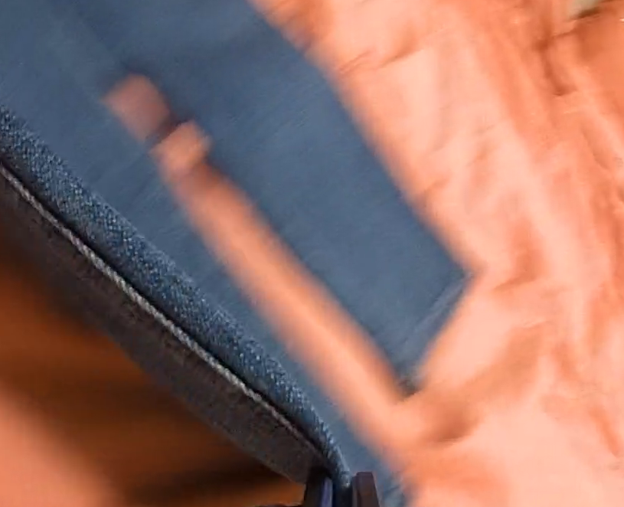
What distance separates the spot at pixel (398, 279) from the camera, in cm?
~40.0 cm
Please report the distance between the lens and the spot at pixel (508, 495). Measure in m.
~0.347 m
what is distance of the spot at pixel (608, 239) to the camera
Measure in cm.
~70.4 cm
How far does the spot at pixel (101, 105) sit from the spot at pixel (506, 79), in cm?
~61.1 cm
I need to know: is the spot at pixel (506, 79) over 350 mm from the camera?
yes
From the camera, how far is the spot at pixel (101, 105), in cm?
~28.9 cm
